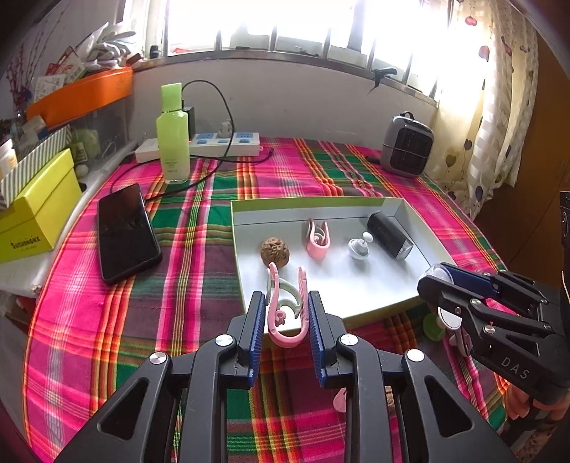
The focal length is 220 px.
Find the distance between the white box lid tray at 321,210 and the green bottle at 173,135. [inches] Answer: 8.9
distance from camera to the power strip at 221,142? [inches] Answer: 14.5
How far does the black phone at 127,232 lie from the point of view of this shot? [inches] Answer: 8.1
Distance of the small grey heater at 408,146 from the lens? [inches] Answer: 14.9
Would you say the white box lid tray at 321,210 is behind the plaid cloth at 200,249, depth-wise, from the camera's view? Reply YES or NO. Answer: YES
